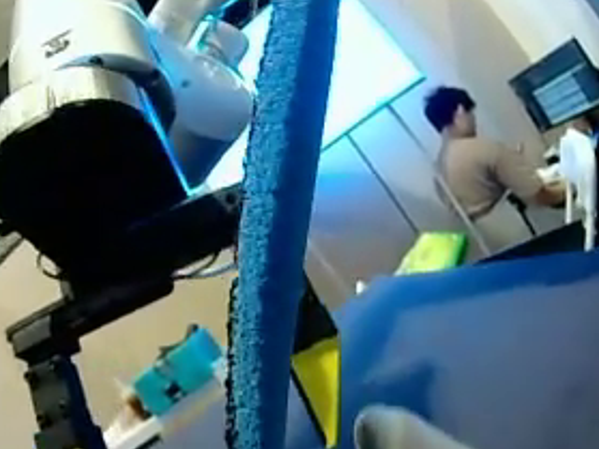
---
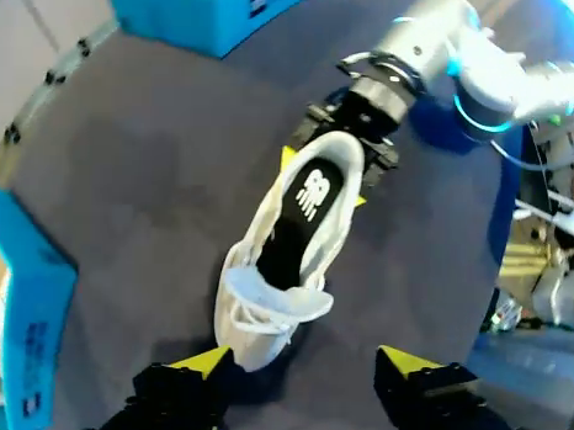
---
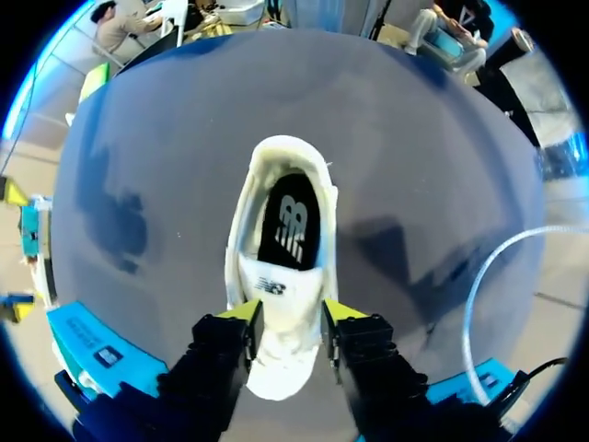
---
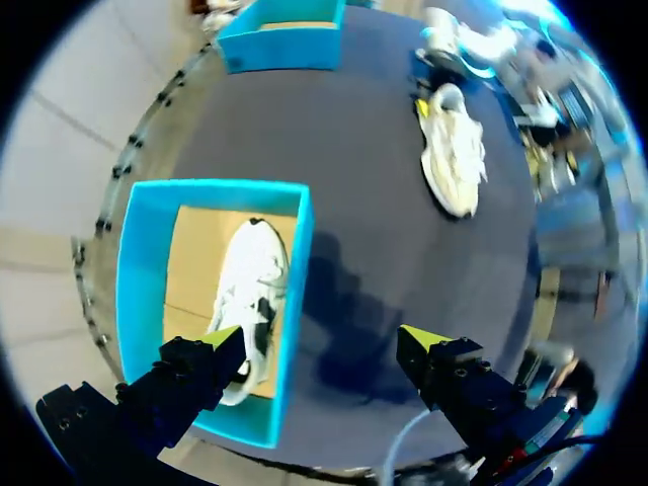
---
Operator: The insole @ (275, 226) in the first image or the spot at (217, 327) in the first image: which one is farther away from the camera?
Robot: the spot at (217, 327) in the first image
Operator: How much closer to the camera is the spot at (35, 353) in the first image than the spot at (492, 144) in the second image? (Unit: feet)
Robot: 0.9 ft
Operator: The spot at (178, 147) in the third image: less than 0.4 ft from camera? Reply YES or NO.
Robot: NO
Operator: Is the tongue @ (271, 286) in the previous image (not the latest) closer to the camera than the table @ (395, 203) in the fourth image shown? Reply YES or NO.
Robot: YES
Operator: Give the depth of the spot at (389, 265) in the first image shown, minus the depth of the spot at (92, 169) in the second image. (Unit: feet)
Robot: 6.0 ft
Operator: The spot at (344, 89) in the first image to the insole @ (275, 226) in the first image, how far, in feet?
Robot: approx. 6.1 ft
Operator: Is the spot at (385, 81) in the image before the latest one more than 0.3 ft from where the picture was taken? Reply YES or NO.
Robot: YES
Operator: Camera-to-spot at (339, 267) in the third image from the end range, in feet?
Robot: approx. 1.1 ft
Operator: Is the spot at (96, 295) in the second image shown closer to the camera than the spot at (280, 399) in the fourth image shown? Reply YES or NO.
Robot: NO
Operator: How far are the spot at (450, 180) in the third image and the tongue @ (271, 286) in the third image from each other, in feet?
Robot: approx. 0.9 ft
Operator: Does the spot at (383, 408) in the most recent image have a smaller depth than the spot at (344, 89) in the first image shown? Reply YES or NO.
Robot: YES
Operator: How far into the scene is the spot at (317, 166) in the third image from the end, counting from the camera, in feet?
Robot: approx. 1.1 ft
